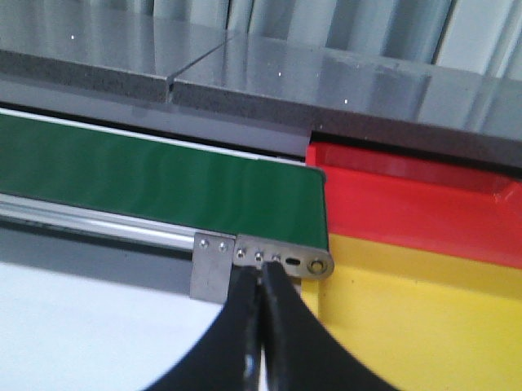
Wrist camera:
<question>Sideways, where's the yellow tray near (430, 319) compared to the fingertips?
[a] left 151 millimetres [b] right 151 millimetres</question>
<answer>[b] right 151 millimetres</answer>
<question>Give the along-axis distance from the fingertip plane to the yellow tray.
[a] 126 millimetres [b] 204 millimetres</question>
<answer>[b] 204 millimetres</answer>
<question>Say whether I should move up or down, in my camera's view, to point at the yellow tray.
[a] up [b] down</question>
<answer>[b] down</answer>
